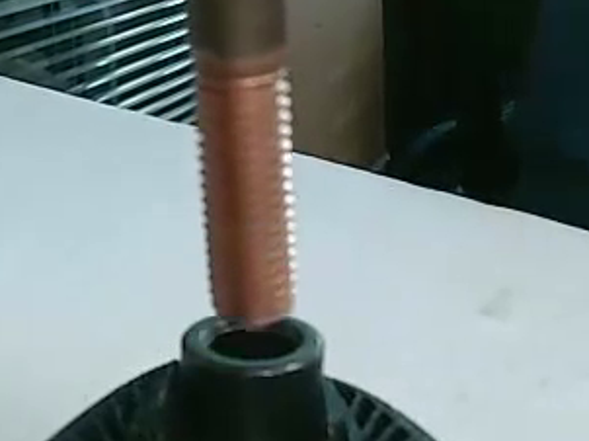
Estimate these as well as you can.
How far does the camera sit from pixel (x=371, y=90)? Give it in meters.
About 1.136 meters.
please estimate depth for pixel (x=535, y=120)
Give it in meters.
About 0.513 meters.
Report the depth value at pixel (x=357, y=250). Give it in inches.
Pixel (x=357, y=250) sits about 16.8 inches away.
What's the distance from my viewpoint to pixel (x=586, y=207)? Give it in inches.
It's 19.8 inches away.
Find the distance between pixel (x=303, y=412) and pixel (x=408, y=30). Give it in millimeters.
1082 millimeters or so.
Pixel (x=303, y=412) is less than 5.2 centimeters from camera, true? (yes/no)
no
